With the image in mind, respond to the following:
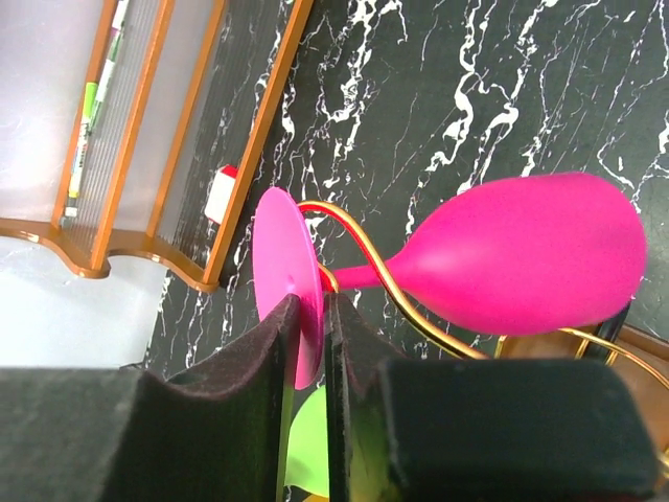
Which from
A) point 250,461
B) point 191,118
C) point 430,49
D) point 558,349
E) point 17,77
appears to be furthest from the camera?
point 191,118

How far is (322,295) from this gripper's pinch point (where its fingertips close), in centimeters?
1.3

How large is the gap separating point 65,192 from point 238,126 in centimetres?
24.2

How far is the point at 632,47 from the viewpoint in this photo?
31.6 centimetres

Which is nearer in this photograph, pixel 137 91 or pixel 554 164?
pixel 554 164

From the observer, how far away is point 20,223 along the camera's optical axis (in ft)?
1.669

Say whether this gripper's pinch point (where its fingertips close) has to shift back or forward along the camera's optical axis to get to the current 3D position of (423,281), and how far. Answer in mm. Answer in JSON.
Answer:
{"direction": "forward", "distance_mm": 28}

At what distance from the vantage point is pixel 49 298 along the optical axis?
0.587 metres

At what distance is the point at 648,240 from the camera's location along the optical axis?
0.309 m

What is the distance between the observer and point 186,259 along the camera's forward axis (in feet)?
2.006

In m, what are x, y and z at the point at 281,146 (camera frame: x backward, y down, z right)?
(-0.522, -0.137, -0.068)

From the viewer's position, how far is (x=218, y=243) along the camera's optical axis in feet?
1.789

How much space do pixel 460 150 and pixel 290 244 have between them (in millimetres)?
292

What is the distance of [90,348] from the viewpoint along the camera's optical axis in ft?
2.189

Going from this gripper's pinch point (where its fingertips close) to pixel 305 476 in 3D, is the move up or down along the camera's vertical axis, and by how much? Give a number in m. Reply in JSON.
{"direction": "down", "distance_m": 0.113}

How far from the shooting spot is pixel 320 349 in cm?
13.4

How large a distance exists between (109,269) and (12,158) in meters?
0.176

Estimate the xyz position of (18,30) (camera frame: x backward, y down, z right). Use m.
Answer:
(-0.446, -0.245, -0.347)

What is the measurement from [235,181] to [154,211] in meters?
0.198

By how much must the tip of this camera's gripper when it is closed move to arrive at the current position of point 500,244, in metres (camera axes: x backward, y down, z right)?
(-0.023, -0.021, 0.077)

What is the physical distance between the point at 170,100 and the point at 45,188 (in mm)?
207

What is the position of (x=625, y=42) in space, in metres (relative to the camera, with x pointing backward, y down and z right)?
(-0.318, -0.166, 0.227)

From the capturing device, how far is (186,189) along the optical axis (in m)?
0.632

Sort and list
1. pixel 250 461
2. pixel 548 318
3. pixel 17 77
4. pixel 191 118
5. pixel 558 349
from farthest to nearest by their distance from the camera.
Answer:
pixel 191 118
pixel 17 77
pixel 558 349
pixel 548 318
pixel 250 461

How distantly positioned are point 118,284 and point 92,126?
0.885 ft

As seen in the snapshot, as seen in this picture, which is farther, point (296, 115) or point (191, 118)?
point (191, 118)

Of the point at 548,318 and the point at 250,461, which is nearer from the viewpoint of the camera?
the point at 250,461
